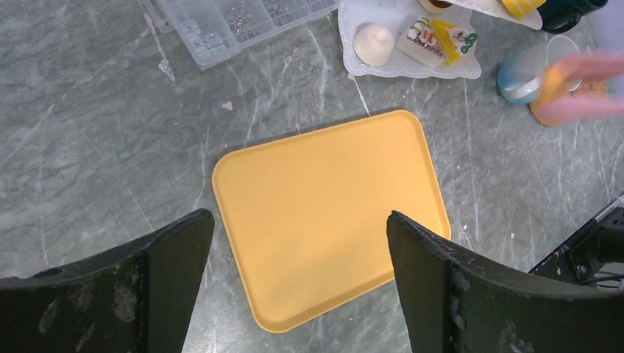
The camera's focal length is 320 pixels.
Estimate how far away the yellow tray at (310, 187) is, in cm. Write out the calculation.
Physical span ≈ 22.5 cm
Opposite edges: (310, 132), (357, 295)
Apparent span = √((357 - 310)² + (295 - 132)²) = 170 px
Distance from the camera = focal length · physical span / apparent span = 320 · 22.5 / 170 = 42.4 cm
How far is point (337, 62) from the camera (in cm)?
44.0
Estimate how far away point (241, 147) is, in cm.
38.5
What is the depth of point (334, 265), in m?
0.415
